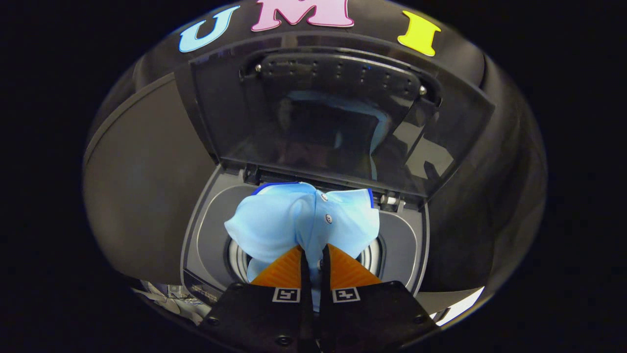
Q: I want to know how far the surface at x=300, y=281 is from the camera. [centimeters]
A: 8.0
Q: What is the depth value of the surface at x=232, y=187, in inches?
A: 6.6
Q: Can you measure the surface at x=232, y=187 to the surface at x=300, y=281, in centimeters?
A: 13.8
